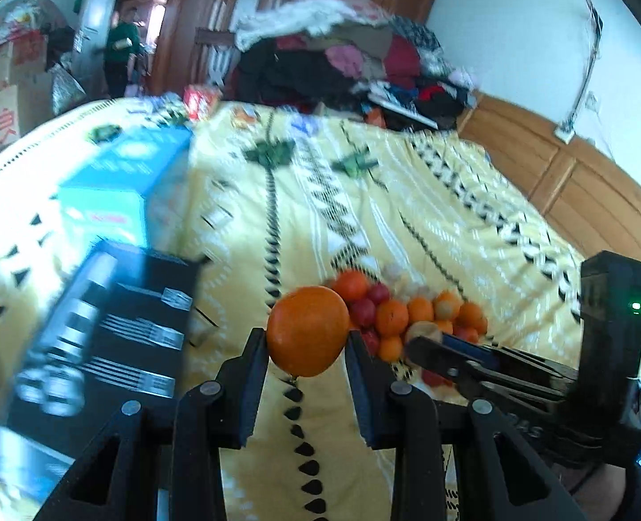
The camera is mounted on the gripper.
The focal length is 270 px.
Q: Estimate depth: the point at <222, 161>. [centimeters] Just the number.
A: 54
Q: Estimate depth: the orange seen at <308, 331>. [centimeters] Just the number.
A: 10
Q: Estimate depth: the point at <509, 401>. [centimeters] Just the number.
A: 10
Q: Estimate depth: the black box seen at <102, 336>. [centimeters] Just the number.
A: 10
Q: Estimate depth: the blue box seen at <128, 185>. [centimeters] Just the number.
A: 15
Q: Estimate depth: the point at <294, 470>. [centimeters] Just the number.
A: 17
